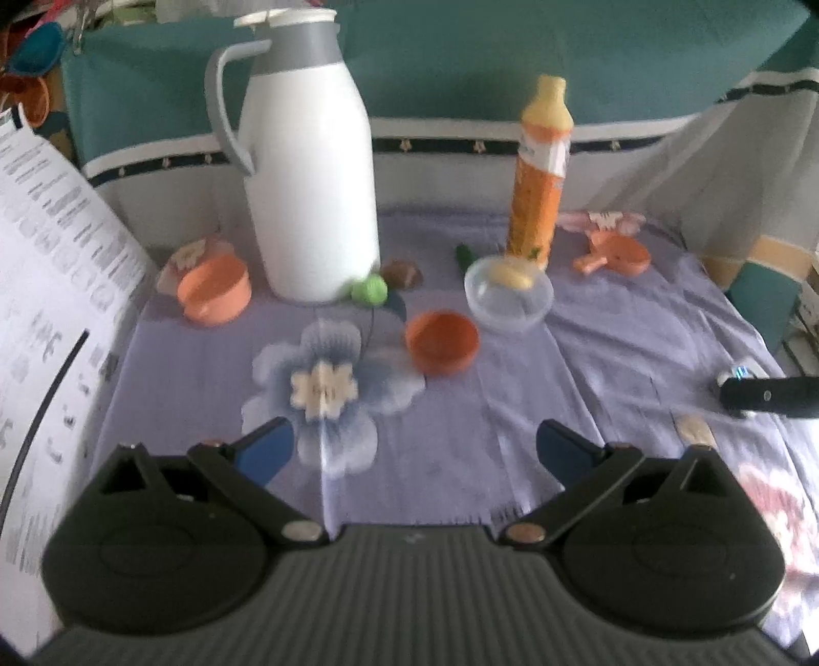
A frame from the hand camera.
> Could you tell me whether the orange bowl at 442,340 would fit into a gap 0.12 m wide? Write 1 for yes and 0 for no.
1
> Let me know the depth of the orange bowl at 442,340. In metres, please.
approx. 0.359 m
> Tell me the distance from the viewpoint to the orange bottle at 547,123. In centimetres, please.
approx. 32.3 cm
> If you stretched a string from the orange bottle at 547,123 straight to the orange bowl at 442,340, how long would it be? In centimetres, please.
approx. 24.3 cm
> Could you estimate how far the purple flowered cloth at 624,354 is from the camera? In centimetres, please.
approx. 35.3 cm
